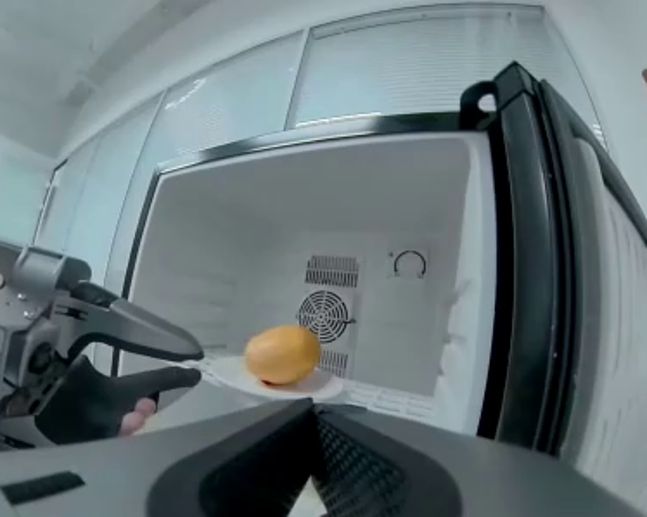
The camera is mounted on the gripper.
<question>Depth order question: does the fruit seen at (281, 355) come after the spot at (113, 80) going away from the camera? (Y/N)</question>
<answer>N</answer>
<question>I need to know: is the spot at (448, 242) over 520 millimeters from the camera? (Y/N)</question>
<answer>N</answer>
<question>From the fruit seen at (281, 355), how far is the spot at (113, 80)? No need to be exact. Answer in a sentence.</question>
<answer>The distance of the fruit seen at (281, 355) from the spot at (113, 80) is about 3868 millimeters.</answer>
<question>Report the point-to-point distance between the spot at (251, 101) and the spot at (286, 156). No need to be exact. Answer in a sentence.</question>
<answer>The vector from the spot at (251, 101) to the spot at (286, 156) has a length of 1048 millimeters.</answer>
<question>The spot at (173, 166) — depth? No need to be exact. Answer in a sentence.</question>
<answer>Measured from the camera, the spot at (173, 166) is 296 millimeters away.</answer>
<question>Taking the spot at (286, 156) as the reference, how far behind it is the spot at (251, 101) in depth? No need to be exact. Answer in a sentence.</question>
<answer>Taking the spot at (286, 156) as the reference, the spot at (251, 101) is farther away by 810 millimeters.</answer>
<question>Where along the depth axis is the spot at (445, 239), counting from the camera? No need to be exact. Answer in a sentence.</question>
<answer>Measured from the camera, the spot at (445, 239) is 336 millimeters away.</answer>
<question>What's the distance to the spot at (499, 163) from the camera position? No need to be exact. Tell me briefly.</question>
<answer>The spot at (499, 163) sits 159 millimeters from the camera.</answer>
